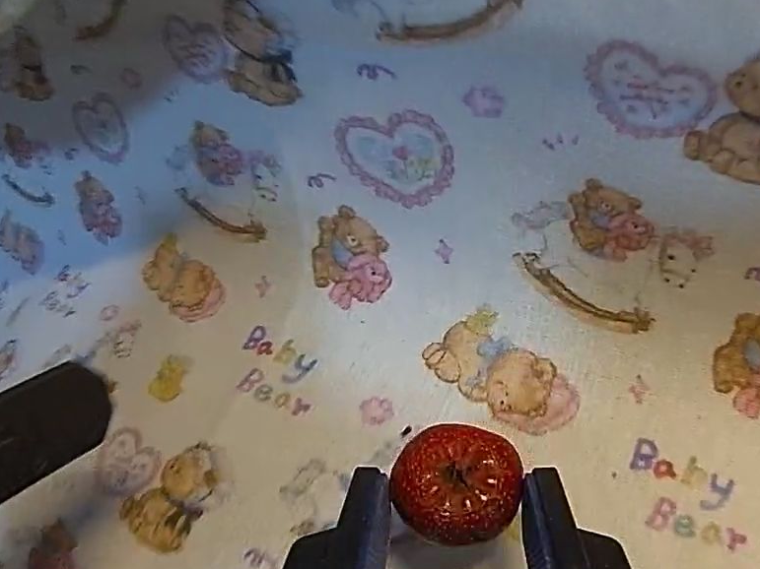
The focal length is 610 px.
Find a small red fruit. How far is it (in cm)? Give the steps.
Pixel: (457, 475)
Edges: (450, 544), (462, 425)
Span in the image = sqrt((462 - 450)^2 + (544 - 425)^2) = 120 px
Real span: about 2.6 cm
Depth = focal length * real span / span in the image = 610 * 2.6 / 120 = 13.2 cm
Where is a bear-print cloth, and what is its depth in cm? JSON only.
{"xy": [715, 231], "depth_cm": 14.0}
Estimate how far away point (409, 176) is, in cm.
16.7
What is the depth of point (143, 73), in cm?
17.3
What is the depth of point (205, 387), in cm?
19.2
